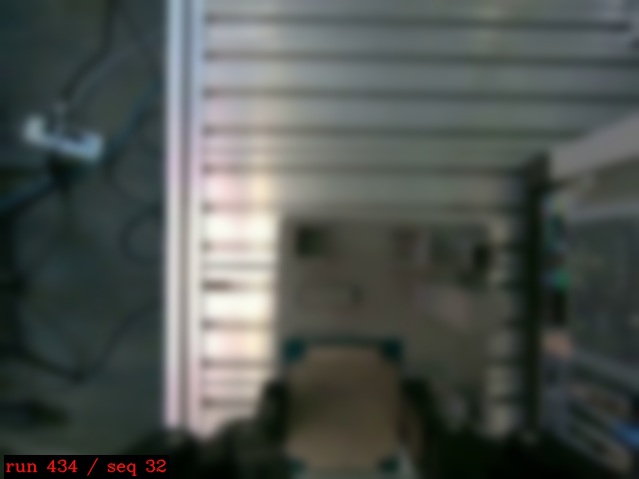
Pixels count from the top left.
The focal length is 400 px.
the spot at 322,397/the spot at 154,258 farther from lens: spot at 154,258
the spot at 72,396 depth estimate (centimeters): 121
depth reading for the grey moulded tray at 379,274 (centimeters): 40
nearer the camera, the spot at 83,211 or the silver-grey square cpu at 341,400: silver-grey square cpu at 341,400
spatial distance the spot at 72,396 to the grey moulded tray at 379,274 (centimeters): 124
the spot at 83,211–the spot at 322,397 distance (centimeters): 130
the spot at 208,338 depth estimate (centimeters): 40
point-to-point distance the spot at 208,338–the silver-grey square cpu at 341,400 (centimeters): 29
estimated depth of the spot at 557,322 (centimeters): 37
